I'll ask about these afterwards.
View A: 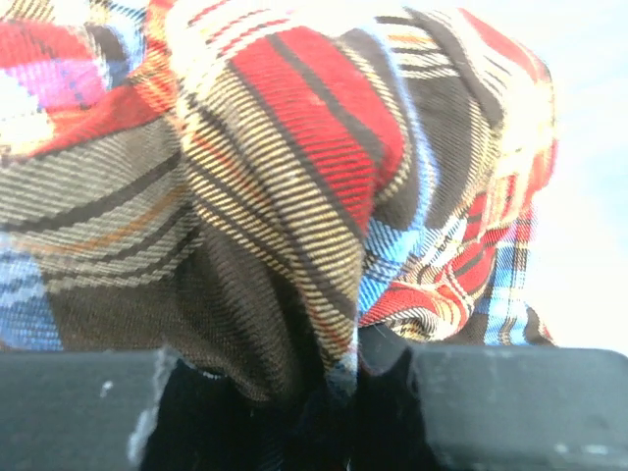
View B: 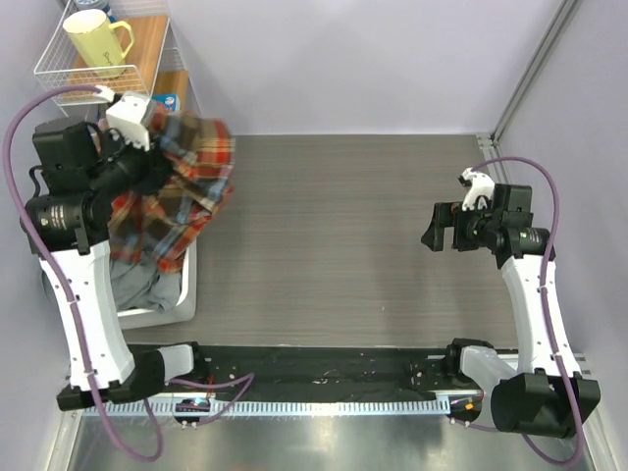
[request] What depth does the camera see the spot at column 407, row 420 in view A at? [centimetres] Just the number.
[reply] 3.1
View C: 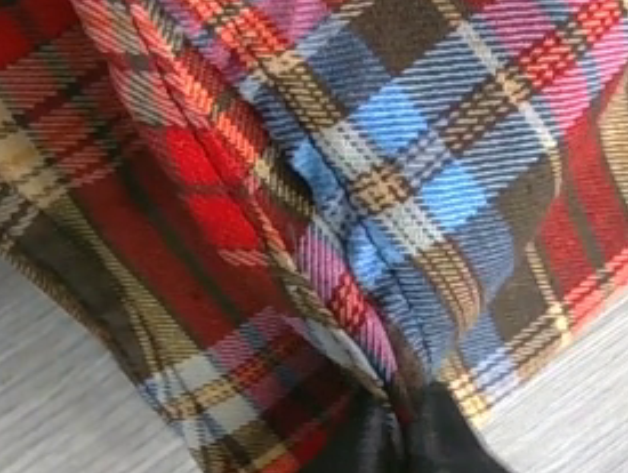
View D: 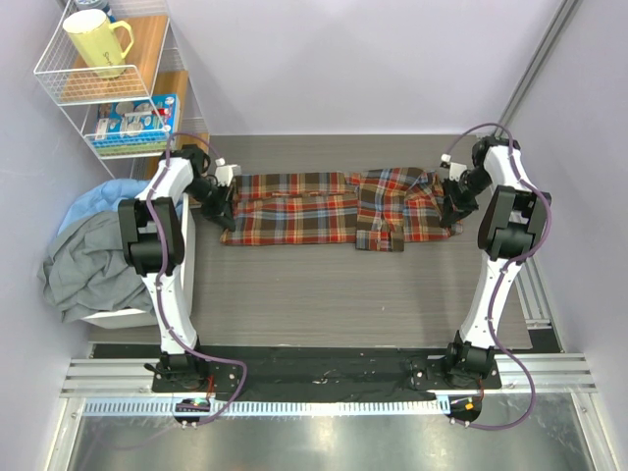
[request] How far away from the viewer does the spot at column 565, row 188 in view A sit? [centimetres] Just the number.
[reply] 60.1
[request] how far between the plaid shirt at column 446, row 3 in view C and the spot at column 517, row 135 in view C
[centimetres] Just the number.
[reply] 2.1
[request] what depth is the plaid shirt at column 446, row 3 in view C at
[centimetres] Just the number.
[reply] 12.0
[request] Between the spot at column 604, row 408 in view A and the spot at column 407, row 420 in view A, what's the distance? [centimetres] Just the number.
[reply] 1.7
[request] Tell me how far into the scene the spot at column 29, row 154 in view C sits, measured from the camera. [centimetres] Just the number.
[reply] 13.4
